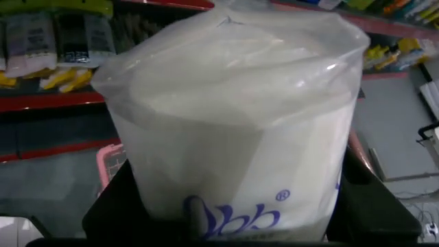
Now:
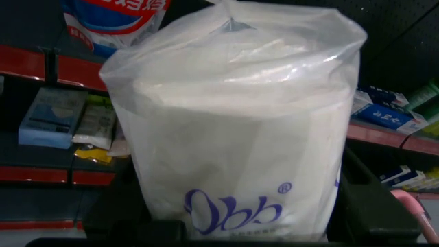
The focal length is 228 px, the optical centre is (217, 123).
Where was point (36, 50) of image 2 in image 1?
out of view
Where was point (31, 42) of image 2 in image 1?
out of view
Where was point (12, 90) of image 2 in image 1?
out of view
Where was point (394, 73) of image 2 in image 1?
out of view
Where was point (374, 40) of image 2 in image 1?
out of view
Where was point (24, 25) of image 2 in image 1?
out of view
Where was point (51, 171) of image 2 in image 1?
out of view
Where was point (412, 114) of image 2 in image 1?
out of view
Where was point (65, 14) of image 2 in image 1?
out of view
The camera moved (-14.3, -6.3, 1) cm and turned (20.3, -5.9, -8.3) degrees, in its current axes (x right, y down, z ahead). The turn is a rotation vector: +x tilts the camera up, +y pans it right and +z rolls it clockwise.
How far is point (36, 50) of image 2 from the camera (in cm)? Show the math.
Same point in image 1: out of view, so can't triangulate
Depth: about 31.6 cm
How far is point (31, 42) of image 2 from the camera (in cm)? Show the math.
Same point in image 1: out of view, so can't triangulate
Depth: about 31.9 cm
